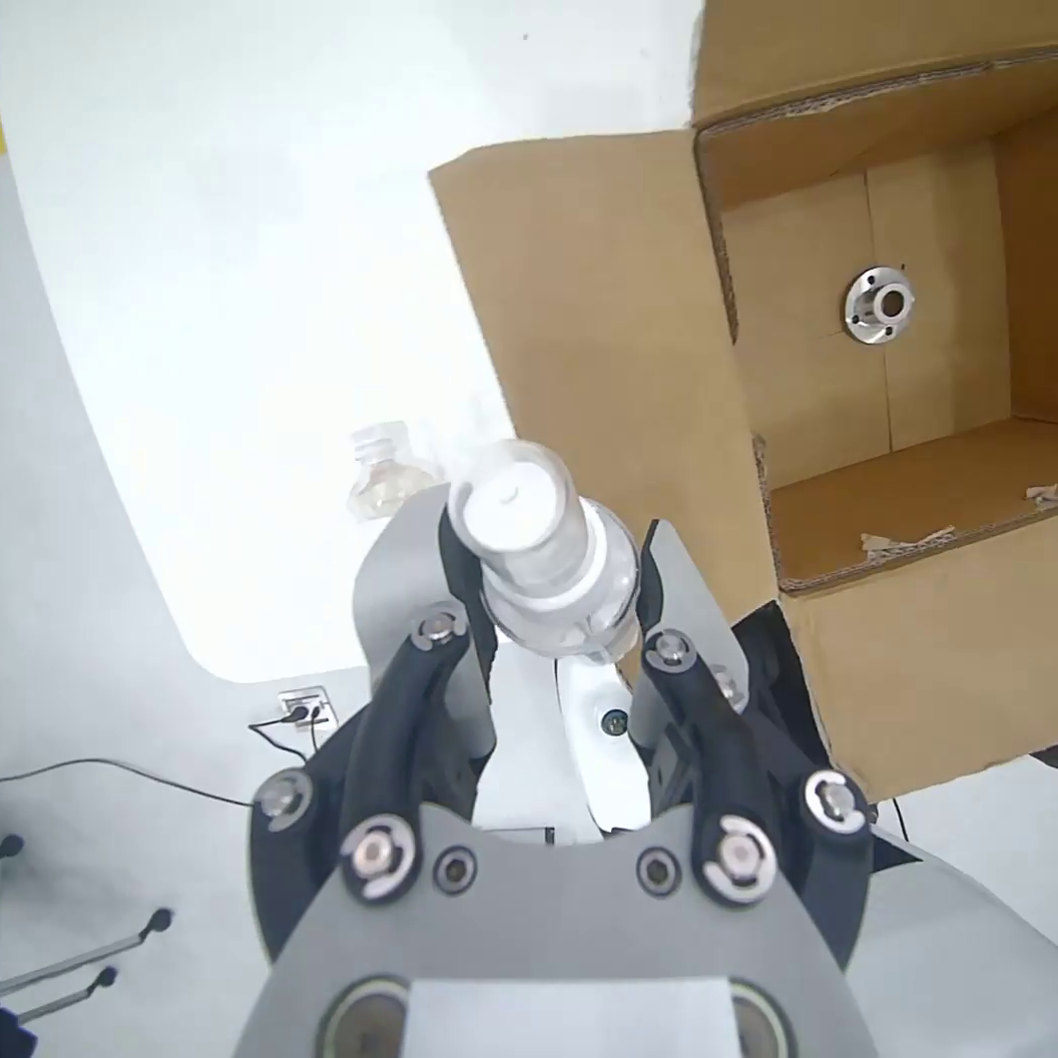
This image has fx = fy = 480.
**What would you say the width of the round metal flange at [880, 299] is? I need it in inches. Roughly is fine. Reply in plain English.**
2 inches

